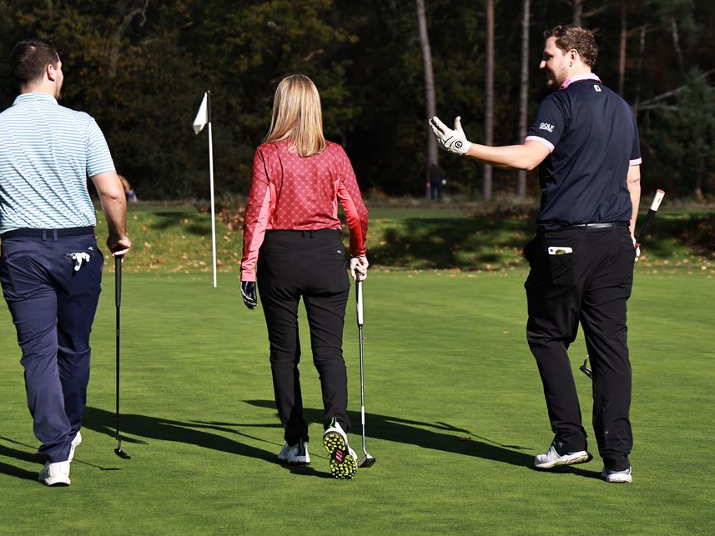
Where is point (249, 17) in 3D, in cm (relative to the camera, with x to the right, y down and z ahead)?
(-438, -1015, 5279)

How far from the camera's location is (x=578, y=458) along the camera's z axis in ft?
22.5

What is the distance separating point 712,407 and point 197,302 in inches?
377

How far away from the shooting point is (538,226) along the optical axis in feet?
22.1

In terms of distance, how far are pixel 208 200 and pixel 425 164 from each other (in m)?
22.5

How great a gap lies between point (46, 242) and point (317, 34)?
159 ft

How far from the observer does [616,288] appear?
668cm

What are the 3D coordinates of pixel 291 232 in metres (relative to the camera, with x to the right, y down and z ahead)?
(-0.34, -0.18, 6.72)

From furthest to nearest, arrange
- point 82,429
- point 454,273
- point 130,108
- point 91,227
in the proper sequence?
point 130,108, point 454,273, point 82,429, point 91,227

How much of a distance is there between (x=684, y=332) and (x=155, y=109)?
36316 mm

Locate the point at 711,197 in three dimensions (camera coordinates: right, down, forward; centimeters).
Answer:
(1283, -255, 4824)

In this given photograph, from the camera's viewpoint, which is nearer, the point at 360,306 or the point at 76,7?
the point at 360,306

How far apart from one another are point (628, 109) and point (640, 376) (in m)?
4.29

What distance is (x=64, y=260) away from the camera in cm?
630

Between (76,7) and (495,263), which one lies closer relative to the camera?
(495,263)

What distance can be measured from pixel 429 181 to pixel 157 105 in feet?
34.8

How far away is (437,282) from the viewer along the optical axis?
21.6m

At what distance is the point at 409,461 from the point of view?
712 cm

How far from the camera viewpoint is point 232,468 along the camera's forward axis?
6.90m

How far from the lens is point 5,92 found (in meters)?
50.8

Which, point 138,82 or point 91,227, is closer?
point 91,227

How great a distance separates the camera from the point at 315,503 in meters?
6.11

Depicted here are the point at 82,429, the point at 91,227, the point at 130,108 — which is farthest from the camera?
the point at 130,108
